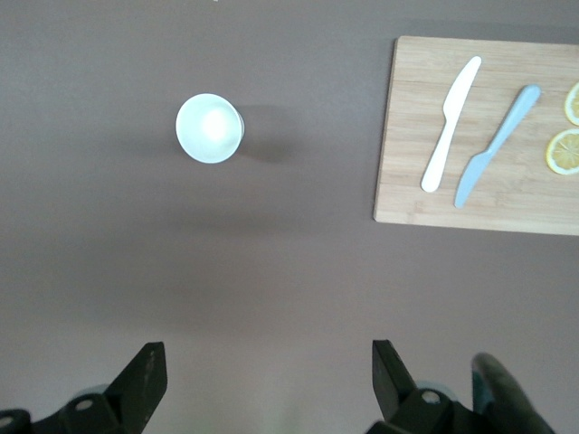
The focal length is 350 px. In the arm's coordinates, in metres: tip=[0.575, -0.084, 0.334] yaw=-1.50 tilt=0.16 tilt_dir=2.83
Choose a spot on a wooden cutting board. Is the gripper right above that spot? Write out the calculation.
Wooden cutting board: at (479, 136)
Where the gripper would land: (295, 197)
Gap right in the image ≈ 0.236 m
Gap up in the image ≈ 0.084 m
Image right, in the arm's axes = (cos(yaw), sin(yaw)) = (cos(-1.50), sin(-1.50)) = (0.071, -0.997)
Image up, in the arm's axes = (-sin(yaw), cos(yaw)) = (0.997, 0.071)
Move = gap right * image right + gap up * image up = 0.236 * (0.071, -0.997) + 0.084 * (0.997, 0.071) = (0.101, -0.229) m
New position = tip + move = (0.575, -0.084) + (0.101, -0.229) = (0.676, -0.313) m
Length of the move = sqrt(0.101^2 + (-0.229)^2) = 0.250 m
Lined up (within 0.02 m)? 0.250 >= 0.02, so no
